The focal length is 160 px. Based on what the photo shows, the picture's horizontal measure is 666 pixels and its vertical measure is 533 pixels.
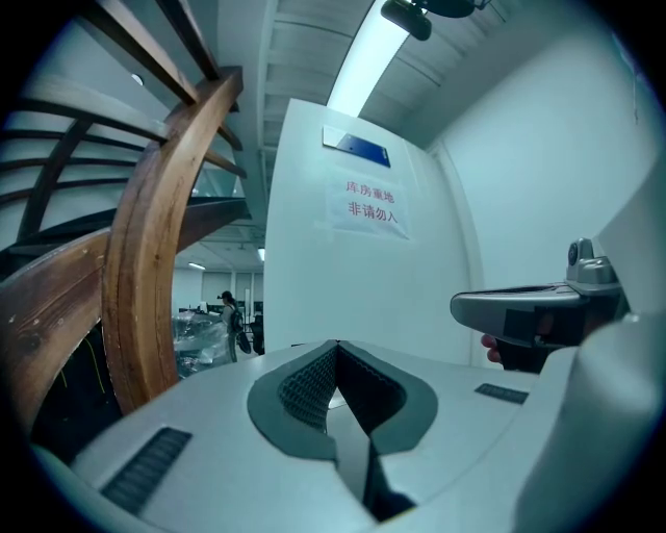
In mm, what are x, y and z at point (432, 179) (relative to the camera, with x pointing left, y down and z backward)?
(-479, -422, -640)

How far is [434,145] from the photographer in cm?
73.1

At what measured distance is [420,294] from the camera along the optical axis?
1.555 ft

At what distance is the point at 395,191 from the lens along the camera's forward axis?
0.515 metres

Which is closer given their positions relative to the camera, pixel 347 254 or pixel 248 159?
pixel 347 254

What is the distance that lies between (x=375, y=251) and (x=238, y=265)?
3.562m

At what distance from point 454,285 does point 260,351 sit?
323.6cm

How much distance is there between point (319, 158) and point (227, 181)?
289.6cm

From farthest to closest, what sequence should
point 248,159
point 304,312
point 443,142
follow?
1. point 248,159
2. point 443,142
3. point 304,312

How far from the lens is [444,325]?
0.502 metres

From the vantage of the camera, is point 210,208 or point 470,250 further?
point 210,208

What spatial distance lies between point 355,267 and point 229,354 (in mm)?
1159

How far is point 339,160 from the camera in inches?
17.59

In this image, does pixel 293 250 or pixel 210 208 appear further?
pixel 210 208

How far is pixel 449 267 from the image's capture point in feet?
1.839

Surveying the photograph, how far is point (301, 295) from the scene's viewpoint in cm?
34.0

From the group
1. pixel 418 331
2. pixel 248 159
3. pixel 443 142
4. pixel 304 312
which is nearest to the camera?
pixel 304 312

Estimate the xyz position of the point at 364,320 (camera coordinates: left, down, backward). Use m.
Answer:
(-0.078, 0.140, -0.386)

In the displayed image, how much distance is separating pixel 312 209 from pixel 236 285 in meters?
3.715

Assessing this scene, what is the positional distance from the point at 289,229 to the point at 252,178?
1.354 meters

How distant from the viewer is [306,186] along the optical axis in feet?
1.277

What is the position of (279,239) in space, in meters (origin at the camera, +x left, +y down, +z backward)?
(0.124, -0.058, -0.343)

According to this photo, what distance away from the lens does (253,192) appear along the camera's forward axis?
1.474m
